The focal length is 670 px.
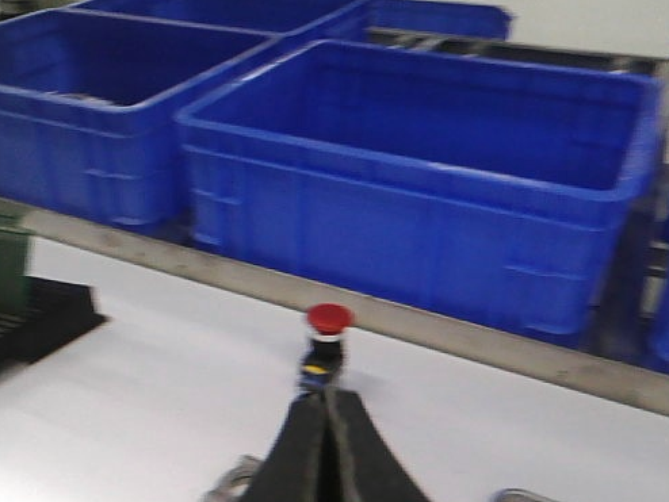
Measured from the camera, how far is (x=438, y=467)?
486 millimetres

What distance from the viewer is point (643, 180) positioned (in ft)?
1.82

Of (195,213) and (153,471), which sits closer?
(153,471)

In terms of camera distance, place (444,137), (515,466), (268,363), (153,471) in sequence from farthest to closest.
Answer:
(444,137), (268,363), (515,466), (153,471)

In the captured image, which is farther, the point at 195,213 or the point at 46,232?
the point at 46,232

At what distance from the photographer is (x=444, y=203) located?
573 mm

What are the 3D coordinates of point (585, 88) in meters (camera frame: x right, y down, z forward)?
(0.286, -0.185, 0.778)

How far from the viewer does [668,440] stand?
1.754 feet

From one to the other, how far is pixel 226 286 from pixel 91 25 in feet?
1.87

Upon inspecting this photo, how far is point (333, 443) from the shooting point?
9.5 centimetres

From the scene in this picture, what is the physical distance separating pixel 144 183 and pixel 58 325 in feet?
0.67

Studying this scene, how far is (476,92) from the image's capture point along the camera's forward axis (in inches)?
32.72

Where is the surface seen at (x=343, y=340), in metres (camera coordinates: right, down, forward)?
(0.007, 0.071, 0.527)

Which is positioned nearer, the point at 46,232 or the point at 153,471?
the point at 153,471

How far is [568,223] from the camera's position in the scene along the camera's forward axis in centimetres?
53.6

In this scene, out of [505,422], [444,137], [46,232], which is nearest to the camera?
[505,422]

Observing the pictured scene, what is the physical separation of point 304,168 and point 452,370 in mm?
228

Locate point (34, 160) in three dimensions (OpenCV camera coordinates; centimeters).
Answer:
(-34.5, -10.4, 76.4)

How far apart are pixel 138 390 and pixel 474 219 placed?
314mm

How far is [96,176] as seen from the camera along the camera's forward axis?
28.93 inches

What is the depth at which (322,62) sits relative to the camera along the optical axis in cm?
88.7

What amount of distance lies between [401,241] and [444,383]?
5.21 inches

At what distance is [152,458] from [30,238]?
222 mm
